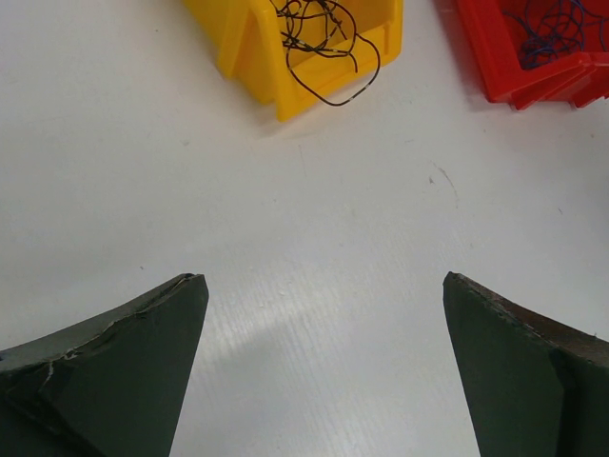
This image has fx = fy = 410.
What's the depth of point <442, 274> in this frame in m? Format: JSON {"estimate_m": 0.294}
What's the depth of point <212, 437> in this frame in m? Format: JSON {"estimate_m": 0.219}
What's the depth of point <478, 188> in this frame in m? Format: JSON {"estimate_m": 0.329}
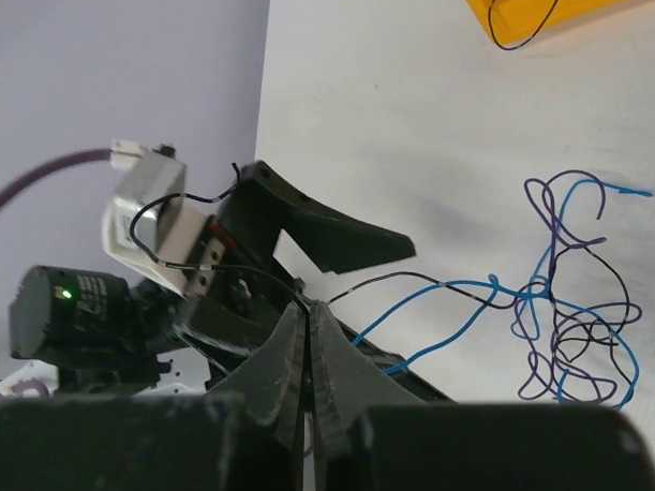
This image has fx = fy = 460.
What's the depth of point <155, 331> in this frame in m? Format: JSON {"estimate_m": 0.308}
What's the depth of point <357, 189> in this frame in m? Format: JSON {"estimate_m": 0.534}
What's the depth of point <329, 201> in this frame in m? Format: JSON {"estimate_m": 0.583}
